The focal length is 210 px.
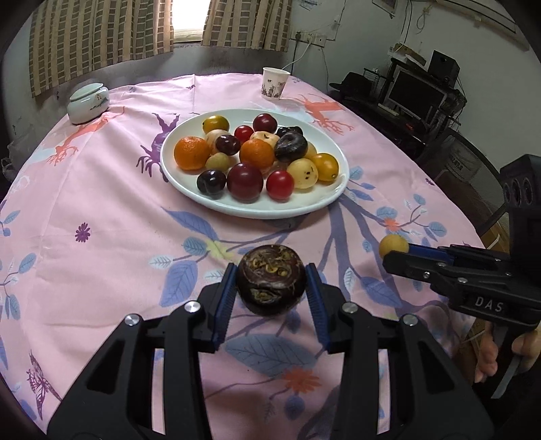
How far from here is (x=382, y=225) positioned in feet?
0.81

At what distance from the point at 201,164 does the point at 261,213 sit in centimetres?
11.0

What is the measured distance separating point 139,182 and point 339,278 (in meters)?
0.26

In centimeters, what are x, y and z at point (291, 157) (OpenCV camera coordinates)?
(2.6, -6.9, 24.1)

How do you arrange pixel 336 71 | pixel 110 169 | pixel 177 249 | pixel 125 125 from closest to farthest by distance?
pixel 177 249, pixel 110 169, pixel 125 125, pixel 336 71

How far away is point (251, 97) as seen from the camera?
18.96 inches

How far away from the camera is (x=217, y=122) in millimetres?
285

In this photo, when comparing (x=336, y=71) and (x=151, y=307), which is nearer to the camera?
(x=151, y=307)

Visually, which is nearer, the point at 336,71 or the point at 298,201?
the point at 298,201

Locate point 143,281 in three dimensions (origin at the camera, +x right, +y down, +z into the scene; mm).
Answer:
(-114, 59, 154)

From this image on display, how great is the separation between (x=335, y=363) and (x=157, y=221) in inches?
8.50

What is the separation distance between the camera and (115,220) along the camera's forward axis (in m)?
0.19

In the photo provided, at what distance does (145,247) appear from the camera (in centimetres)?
17.7

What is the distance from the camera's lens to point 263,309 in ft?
0.33

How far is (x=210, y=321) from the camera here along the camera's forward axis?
7.3cm

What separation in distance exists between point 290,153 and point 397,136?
0.97 metres

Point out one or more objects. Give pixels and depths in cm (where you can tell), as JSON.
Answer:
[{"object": "white plate", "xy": [189, 189]}, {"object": "lidded white jar", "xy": [88, 103]}, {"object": "monitor", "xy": [419, 93], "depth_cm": 97.8}, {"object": "paper cup", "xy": [275, 83], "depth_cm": 45.2}, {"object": "pink flowered cloth", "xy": [101, 210], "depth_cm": 19.2}]

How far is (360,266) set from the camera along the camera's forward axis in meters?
0.20
